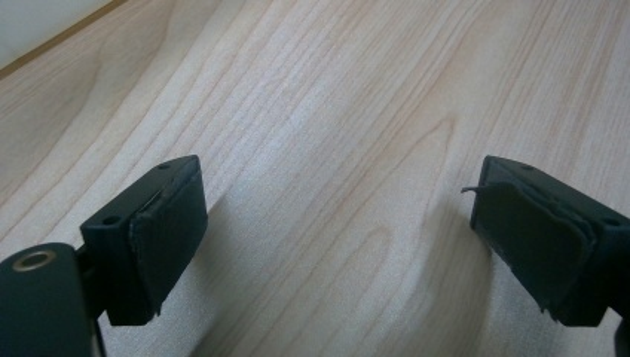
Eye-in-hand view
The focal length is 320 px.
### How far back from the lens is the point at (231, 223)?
3.9 inches from the camera.

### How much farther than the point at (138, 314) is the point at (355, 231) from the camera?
Estimated 1.4 inches.

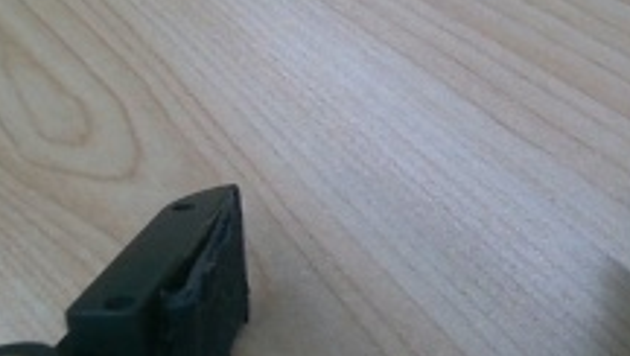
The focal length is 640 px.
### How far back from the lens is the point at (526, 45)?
5.1 inches from the camera.

